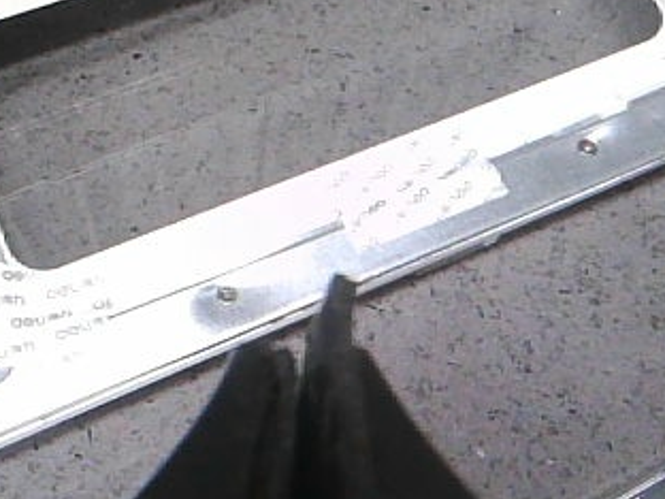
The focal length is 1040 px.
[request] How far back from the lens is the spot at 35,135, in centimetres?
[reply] 35.3 centimeters
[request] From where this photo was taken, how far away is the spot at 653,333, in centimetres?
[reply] 33.2 centimeters
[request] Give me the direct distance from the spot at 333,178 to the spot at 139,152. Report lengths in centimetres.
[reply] 7.8 centimeters
